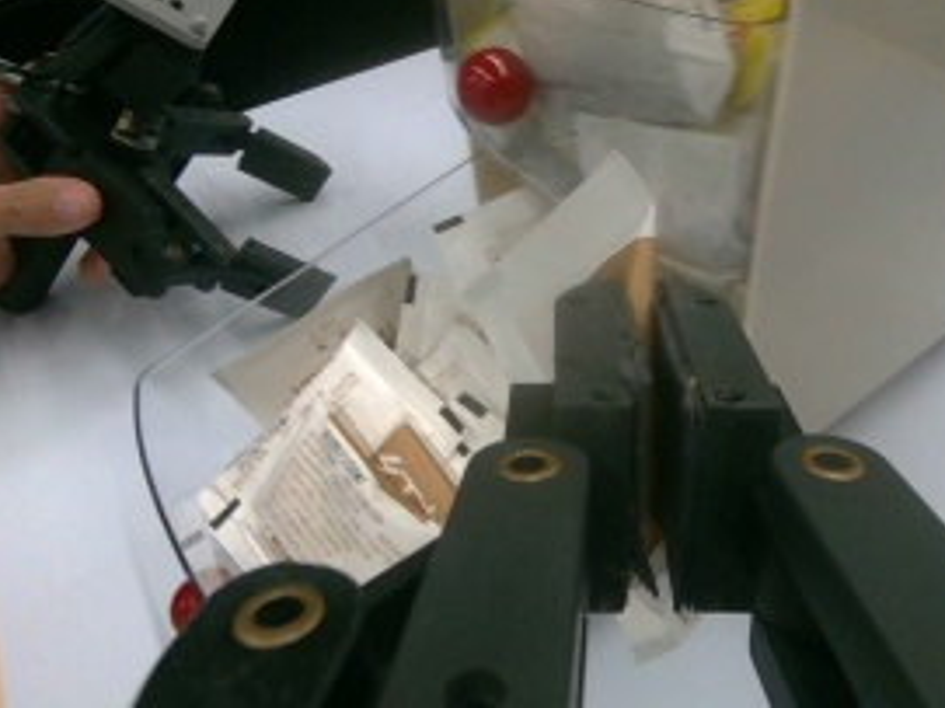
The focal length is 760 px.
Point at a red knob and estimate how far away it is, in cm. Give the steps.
Position in the image: (496, 85)
Edges: (467, 59), (521, 113)
Apparent span = sqrt((521 - 467)^2 + (113 - 59)^2) = 76 px
Actual span ≈ 1.6 cm
Distance from the camera = focal length * actual span / apparent span = 760 * 1.6 / 76 = 16.0 cm
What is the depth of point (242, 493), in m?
0.195
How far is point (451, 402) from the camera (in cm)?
20.8
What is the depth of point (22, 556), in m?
0.239
